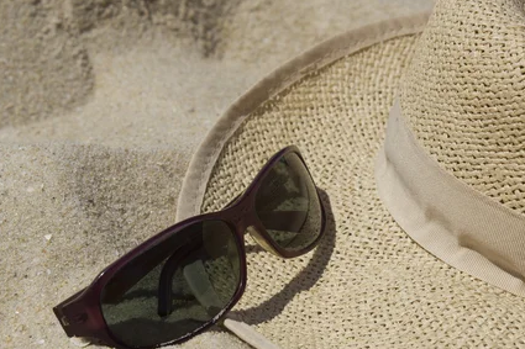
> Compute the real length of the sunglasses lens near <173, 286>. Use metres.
~0.063 m
